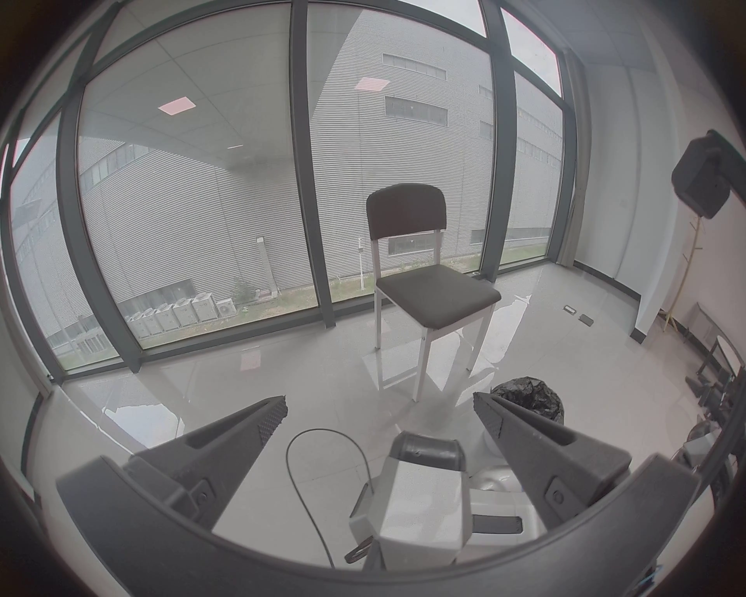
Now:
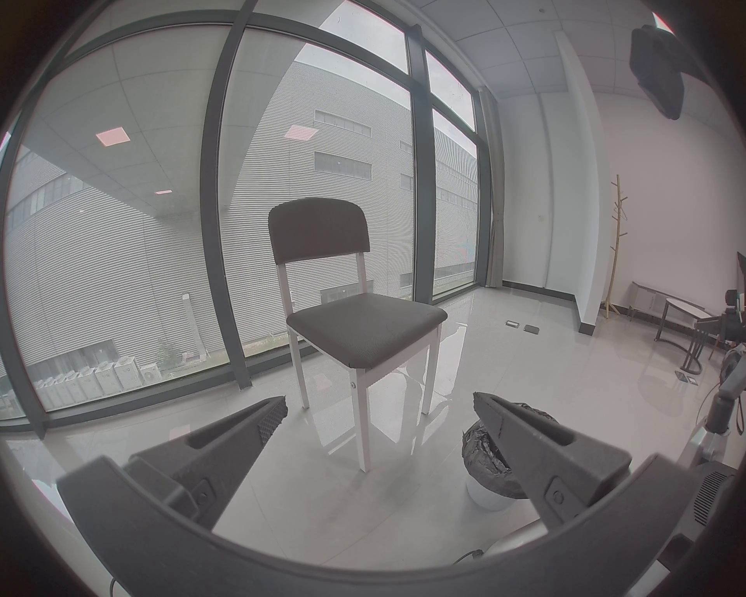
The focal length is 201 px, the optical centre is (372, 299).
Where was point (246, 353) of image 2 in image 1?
[333, 299]
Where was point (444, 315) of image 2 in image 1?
[499, 297]
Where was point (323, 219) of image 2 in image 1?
[409, 203]
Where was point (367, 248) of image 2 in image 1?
[445, 225]
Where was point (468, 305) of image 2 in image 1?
[534, 280]
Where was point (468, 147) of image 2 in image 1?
[554, 107]
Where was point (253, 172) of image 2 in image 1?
[341, 147]
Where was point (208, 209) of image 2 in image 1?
[307, 187]
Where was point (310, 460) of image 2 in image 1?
[377, 387]
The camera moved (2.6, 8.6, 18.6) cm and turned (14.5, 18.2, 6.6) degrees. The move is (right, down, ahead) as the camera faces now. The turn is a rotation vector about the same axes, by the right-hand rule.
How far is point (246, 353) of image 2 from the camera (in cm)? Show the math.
Same point in image 1: (333, 299)
Lens distortion: too large to triangulate
Depth ≈ 95.8 cm
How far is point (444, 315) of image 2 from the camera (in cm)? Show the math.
Same point in image 1: (499, 297)
Lens distortion: too large to triangulate
Depth ≈ 58.2 cm
